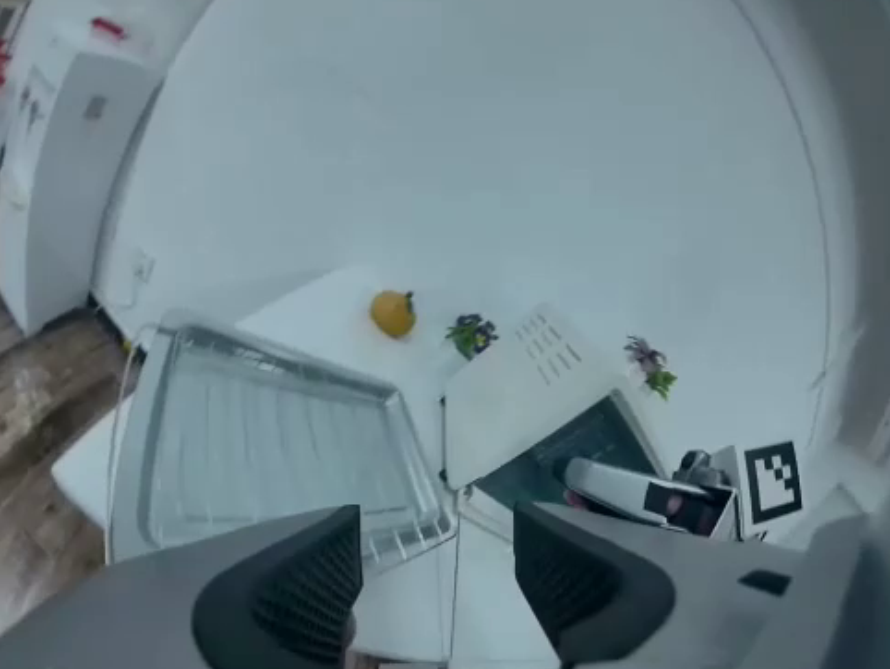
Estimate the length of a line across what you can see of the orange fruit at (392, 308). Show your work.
Actual span ≈ 9.3 cm
Edges: (392, 291), (392, 337)
Span in pixels = 337 - 291 = 46 px
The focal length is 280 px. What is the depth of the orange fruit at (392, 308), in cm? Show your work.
Depth = focal length × actual span / span in pixels = 280 × 9.3 / 46 = 56.6 cm
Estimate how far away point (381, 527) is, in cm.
25.4
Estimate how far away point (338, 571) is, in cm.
7.5
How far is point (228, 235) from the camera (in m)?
0.552
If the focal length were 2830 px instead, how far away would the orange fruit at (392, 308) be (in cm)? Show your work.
Depth = focal length × actual span / span in pixels = 2830 × 9.3 / 46 = 572.2 cm
